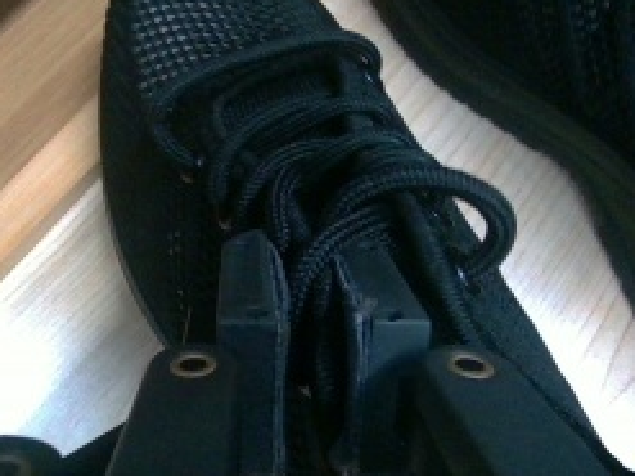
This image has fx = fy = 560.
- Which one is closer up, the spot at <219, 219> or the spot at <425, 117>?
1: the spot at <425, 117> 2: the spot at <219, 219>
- 2
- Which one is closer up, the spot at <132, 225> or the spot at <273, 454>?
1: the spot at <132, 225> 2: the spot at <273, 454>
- 2
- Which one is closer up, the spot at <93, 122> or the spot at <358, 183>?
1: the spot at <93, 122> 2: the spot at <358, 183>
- 2
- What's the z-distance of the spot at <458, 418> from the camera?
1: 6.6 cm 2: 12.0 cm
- 1
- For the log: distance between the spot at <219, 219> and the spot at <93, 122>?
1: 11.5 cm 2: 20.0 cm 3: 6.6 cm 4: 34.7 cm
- 1
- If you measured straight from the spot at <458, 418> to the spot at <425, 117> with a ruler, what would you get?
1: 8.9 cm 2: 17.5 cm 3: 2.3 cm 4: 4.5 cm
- 2
